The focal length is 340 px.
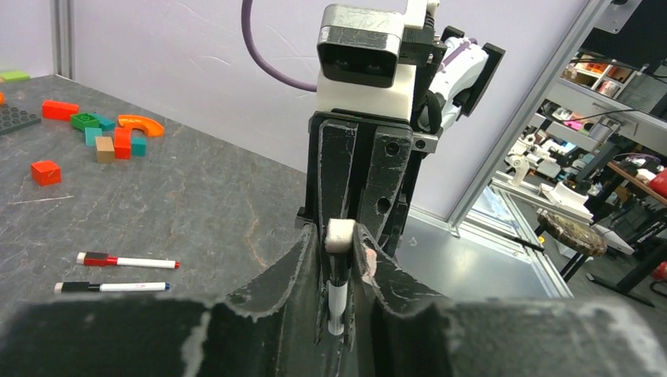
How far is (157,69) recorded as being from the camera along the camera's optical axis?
0.78 m

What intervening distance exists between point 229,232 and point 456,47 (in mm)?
436

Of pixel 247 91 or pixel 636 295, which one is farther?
pixel 636 295

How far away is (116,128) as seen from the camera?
63.6 cm

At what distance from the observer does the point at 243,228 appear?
1.858 ft

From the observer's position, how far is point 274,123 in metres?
0.80

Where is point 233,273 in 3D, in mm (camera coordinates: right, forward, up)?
(-150, 481, -119)

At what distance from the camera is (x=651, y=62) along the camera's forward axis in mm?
689

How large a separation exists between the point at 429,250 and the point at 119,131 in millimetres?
657

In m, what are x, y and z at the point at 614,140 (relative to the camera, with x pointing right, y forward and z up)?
(0.828, 1.010, 0.149)

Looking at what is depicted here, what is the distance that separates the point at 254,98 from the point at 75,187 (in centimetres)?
39.6

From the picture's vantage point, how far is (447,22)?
0.66 m

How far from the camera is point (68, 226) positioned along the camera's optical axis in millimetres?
447

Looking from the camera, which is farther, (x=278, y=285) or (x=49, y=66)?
(x=49, y=66)

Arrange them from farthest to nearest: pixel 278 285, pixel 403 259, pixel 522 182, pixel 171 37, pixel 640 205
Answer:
pixel 640 205, pixel 522 182, pixel 171 37, pixel 403 259, pixel 278 285

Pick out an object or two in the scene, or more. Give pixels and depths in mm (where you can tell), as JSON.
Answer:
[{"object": "red-ended marker", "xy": [130, 259], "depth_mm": 432}, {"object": "black-ended marker", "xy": [111, 288]}]

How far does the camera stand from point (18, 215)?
433 millimetres

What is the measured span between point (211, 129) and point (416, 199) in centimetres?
53.4
